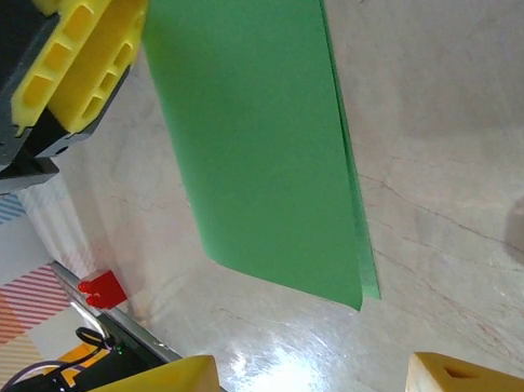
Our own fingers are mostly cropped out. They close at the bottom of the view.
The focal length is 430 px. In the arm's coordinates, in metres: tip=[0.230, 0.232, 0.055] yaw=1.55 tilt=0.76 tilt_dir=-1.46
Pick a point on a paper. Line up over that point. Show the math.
Paper: at (256, 142)
Spot straight below the gripper: (422, 275)
Error right in the image ≈ -0.067 m
Error up in the image ≈ 0.025 m
Image right, in the arm's axes = (cos(yaw), sin(yaw)) = (cos(1.55), sin(1.55)) = (0.021, 1.000)
Image up, in the arm's axes = (-sin(yaw), cos(yaw)) = (-1.000, 0.021)
Move = error right × image right + error up × image up = -0.067 × (0.021, 1.000) + 0.025 × (-1.000, 0.021) = (-0.026, -0.066) m
Target = tip + move = (0.230, 0.232) + (-0.026, -0.066) = (0.204, 0.166) m
Length of the move = √((-0.026)² + (-0.066)²) = 0.071 m
Lined up to begin with (within 0.02 m)? 0.071 ≥ 0.02, so no
